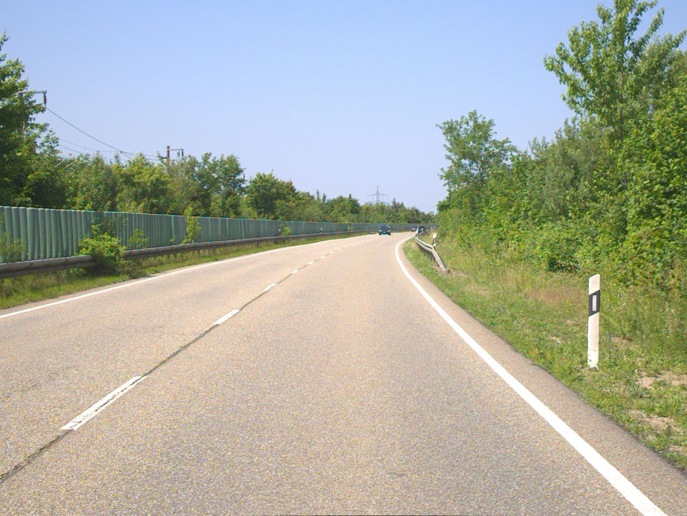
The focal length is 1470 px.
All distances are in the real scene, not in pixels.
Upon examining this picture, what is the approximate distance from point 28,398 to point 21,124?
99.4 feet

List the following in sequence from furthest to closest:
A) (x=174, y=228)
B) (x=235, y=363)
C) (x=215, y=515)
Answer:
1. (x=174, y=228)
2. (x=235, y=363)
3. (x=215, y=515)

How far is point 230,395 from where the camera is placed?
13.1 meters

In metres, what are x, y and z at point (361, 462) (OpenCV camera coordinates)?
(0.12, 1.32, 9.59)

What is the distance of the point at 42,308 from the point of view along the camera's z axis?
2564 centimetres

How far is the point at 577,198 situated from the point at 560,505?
32.1 meters

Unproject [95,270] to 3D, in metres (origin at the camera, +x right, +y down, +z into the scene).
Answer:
(-6.69, 0.34, 39.77)

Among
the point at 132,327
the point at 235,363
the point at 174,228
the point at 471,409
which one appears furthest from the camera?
the point at 174,228

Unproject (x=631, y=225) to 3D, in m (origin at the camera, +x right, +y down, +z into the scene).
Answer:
(6.17, -0.69, 31.42)

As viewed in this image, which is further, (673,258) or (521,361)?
(673,258)

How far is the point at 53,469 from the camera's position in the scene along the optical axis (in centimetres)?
904

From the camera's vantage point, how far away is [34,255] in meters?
30.8

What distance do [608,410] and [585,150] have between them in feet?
94.6

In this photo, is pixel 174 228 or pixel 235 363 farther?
pixel 174 228

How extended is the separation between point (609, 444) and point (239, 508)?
3.64 meters

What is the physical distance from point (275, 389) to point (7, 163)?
97.5 ft

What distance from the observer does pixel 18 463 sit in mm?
9264

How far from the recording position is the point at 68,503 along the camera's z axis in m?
7.98

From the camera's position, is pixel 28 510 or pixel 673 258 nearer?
pixel 28 510

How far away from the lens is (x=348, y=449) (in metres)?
10.1

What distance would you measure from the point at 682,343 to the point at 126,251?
24.6 metres

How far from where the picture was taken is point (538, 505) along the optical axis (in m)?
8.22

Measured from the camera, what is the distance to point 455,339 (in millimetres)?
19859
